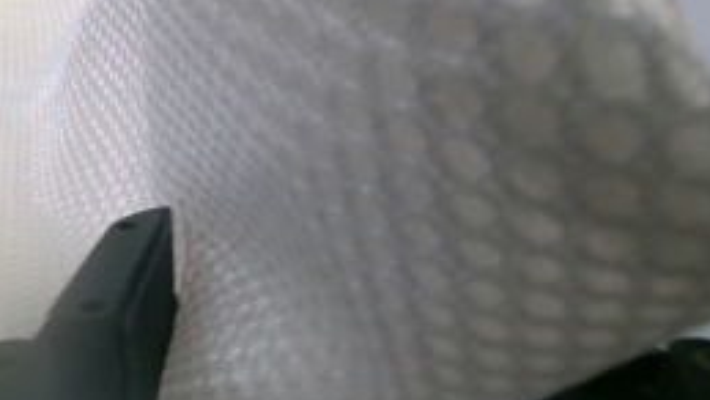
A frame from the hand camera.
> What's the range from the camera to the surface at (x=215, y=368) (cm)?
Estimated at 9.7 centimetres.
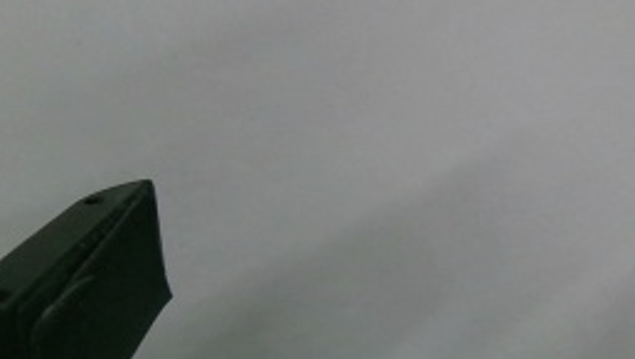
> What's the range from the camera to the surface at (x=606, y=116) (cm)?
Estimated at 16.9 centimetres.
